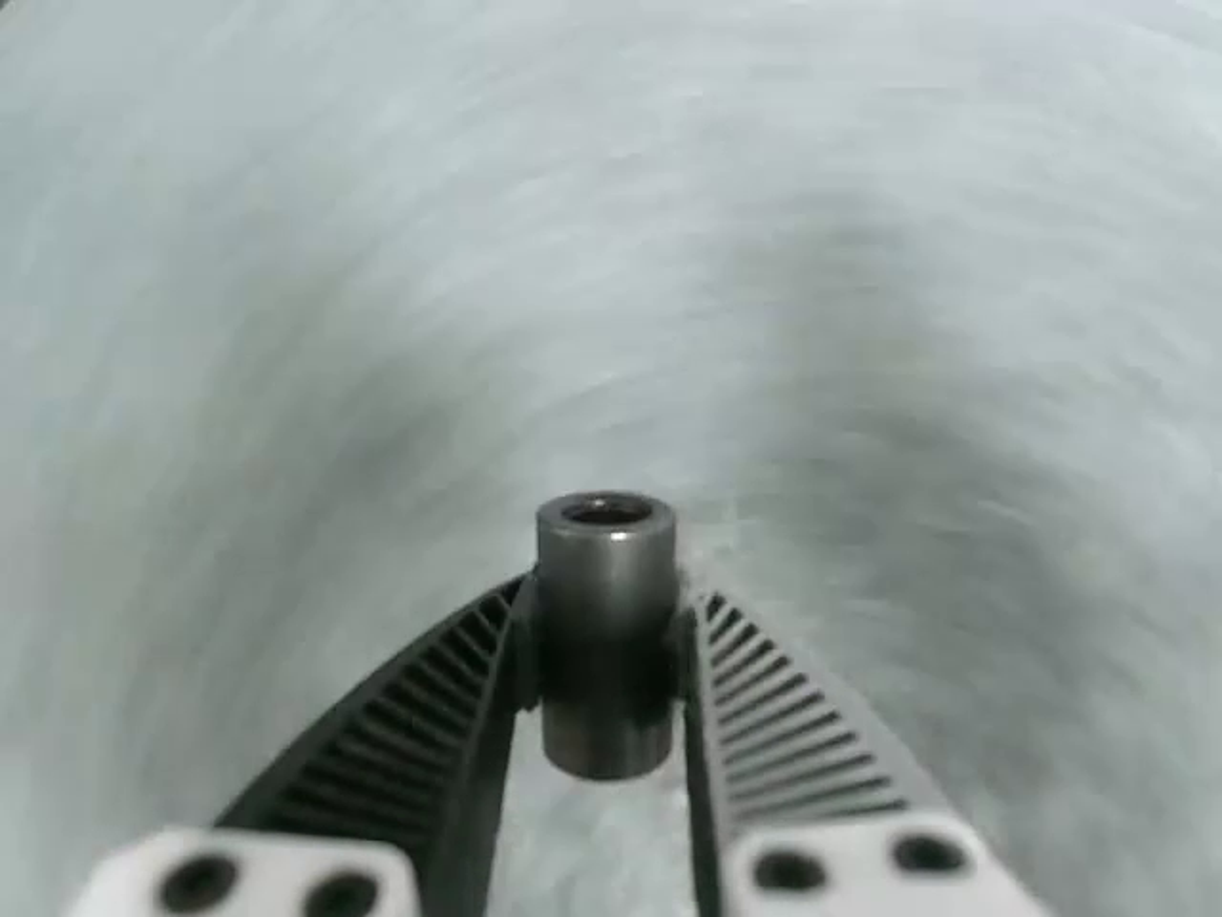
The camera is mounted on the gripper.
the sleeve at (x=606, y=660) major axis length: 0.042 meters
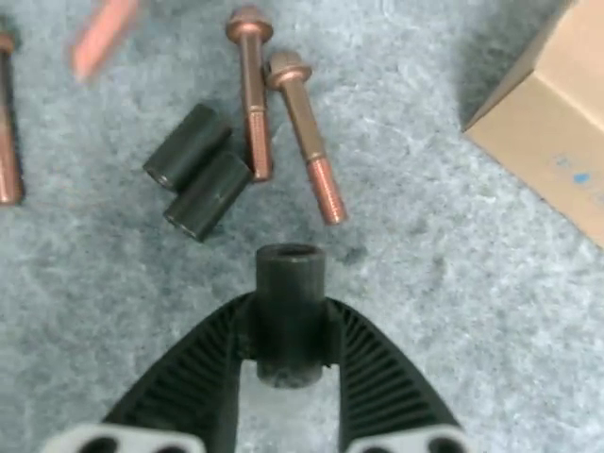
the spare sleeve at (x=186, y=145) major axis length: 0.036 meters
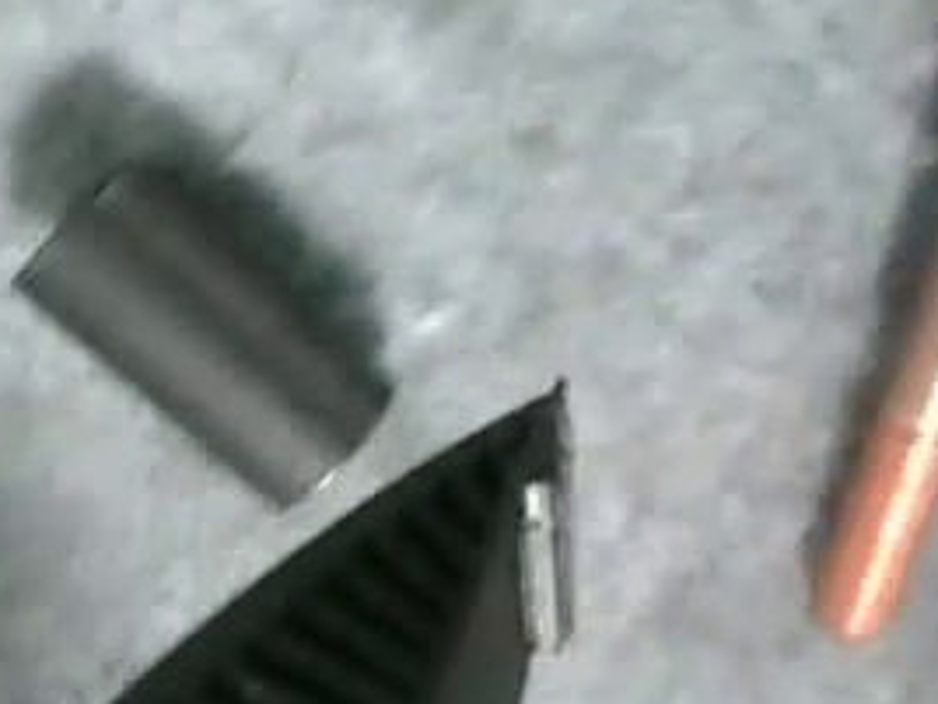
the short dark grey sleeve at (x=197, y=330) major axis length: 0.033 meters
